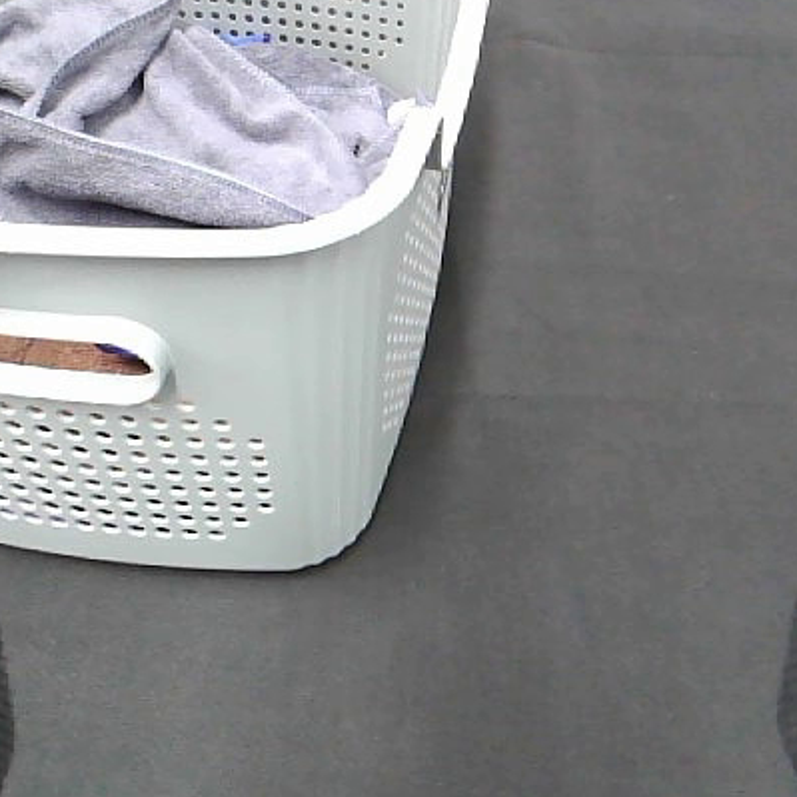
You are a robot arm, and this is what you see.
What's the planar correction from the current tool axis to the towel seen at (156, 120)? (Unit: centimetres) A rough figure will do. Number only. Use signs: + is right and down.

-11, -3

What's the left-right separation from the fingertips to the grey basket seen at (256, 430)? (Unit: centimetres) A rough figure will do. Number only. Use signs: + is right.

-4

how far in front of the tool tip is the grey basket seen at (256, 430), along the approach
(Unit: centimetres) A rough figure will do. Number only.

19

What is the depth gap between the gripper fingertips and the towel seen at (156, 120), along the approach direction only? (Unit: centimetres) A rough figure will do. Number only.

43

